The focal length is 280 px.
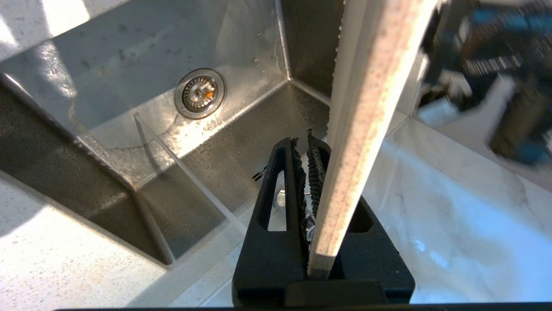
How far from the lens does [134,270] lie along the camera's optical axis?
1.440 ft

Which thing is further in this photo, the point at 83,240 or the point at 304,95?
the point at 304,95

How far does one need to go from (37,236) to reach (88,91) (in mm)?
257

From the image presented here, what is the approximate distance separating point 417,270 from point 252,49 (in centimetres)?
59.4

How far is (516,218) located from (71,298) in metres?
0.86

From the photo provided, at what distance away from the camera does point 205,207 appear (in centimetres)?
57.7

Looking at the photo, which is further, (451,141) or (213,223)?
(451,141)

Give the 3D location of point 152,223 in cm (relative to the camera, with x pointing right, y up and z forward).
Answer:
(-25.2, -13.7, 56.5)

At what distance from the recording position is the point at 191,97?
23.30 inches

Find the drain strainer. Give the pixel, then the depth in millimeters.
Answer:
(199, 93), 601 millimeters

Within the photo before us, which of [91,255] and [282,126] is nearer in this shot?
[91,255]

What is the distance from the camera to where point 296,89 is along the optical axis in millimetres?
738

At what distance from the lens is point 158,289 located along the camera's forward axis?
1.679 ft

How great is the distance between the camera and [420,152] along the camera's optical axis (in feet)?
2.43

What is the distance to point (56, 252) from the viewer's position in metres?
0.33

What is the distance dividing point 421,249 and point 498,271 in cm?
14.8

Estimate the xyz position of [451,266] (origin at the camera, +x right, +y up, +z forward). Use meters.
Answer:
(0.370, -0.229, 0.571)

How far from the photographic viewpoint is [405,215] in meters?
0.64
